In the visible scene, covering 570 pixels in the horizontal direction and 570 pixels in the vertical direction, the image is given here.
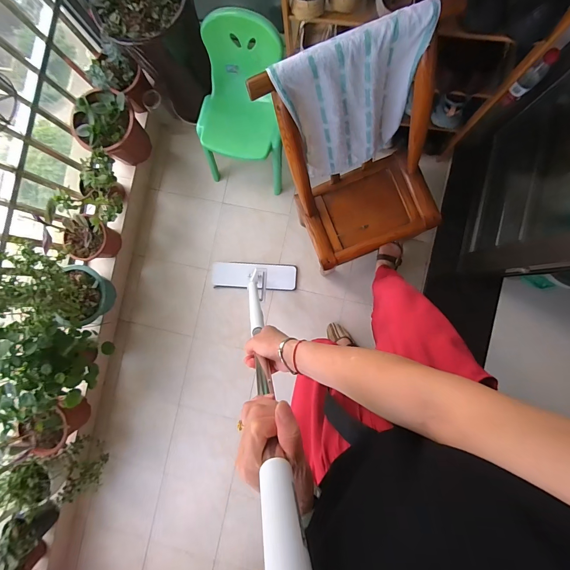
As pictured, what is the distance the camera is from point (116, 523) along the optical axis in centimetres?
134.8

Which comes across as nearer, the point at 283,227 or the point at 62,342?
the point at 62,342

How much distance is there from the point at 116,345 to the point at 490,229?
157.6 centimetres

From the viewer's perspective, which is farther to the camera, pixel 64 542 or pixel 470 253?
pixel 64 542

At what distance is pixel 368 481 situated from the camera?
28.0 cm

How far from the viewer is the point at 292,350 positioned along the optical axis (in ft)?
1.459

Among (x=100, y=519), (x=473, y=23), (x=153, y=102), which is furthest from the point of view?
(x=100, y=519)

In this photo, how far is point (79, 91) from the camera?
1.074 m

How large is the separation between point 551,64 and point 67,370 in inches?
66.48

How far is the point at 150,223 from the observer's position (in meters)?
1.368

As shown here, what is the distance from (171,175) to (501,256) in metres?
1.390

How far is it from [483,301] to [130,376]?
1.485 metres

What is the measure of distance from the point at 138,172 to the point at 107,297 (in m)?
0.532

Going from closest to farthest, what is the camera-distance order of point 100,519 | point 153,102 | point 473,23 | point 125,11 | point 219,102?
point 473,23
point 125,11
point 219,102
point 153,102
point 100,519

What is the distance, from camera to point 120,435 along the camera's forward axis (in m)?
1.345

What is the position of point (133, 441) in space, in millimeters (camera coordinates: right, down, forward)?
(-657, 680, 1349)

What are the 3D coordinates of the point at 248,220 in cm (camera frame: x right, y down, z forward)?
(-15.6, -28.0, 134.4)

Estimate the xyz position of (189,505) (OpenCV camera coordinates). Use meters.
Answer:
(-0.405, 0.940, 1.326)

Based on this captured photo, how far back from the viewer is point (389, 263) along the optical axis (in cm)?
113.2

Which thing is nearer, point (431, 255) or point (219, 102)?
point (219, 102)

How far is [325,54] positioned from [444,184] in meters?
0.833

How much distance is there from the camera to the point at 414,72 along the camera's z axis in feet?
2.241

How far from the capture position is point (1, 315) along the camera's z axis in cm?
94.9
